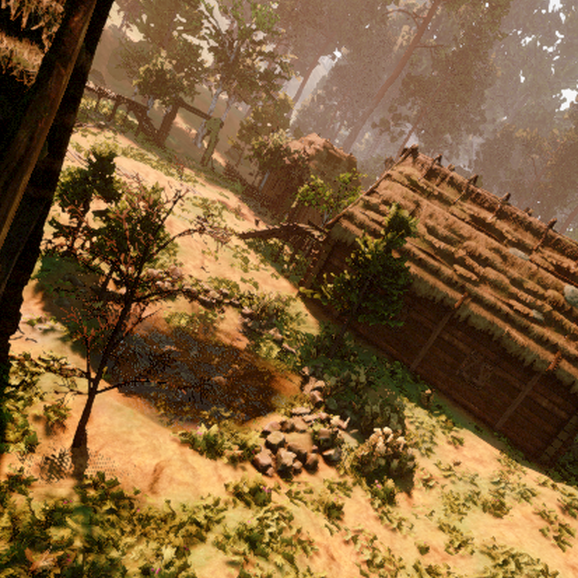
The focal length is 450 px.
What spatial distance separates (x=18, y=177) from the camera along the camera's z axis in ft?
10.5

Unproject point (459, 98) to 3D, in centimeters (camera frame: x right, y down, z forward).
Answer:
(2447, -2692, 6241)

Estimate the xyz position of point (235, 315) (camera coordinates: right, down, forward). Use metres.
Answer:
(-1.90, 1.05, 17.37)

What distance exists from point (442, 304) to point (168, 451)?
37.4ft

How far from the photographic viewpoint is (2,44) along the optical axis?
125 inches

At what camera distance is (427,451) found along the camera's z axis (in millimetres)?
13671

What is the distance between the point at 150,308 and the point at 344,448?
764cm

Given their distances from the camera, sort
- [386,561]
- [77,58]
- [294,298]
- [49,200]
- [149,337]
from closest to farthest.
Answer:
1. [77,58]
2. [49,200]
3. [386,561]
4. [149,337]
5. [294,298]

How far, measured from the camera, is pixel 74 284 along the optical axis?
1368 centimetres

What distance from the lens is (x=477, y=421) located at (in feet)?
53.7

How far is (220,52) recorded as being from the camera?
1641 inches

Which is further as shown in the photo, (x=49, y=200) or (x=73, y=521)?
(x=49, y=200)

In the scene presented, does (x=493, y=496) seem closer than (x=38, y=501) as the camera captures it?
No

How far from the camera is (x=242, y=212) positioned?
29.3 m

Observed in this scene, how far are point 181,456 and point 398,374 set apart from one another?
10.2m

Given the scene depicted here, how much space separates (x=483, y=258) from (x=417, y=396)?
6.30 metres

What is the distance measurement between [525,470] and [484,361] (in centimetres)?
436

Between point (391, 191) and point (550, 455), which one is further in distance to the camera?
point (391, 191)

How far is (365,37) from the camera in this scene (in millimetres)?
71150

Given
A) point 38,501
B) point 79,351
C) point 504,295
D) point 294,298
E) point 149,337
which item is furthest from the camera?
point 294,298

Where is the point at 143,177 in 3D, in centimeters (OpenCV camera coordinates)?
(-727, -568, 2479)

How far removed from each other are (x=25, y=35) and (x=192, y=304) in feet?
43.1

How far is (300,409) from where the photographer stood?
13233mm
